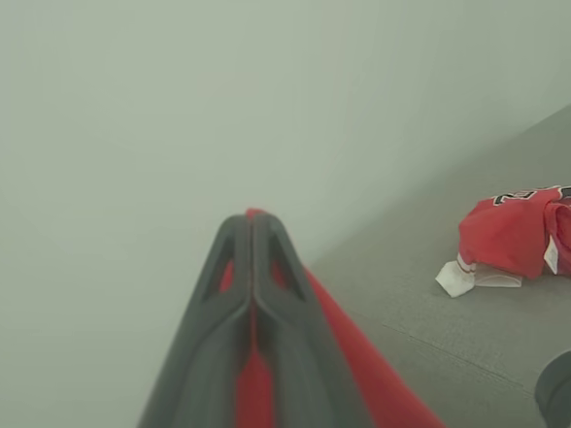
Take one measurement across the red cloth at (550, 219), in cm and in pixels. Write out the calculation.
Actual size ≈ 8.8 cm
Edges: (549, 268), (552, 187)
Size in pixels = sqrt((552 - 549)^2 + (268 - 187)^2) = 81 px
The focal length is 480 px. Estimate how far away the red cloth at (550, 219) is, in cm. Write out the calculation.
Distance = focal length * actual size / size in pixels = 480 * 8.8 / 81 = 52.1 cm
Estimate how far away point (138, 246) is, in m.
0.717
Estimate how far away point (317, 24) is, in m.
0.845
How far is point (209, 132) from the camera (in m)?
0.756
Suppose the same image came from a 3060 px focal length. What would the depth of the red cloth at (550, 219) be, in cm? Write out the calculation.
Distance = focal length * actual size / size in pixels = 3060 * 8.8 / 81 = 332.4 cm
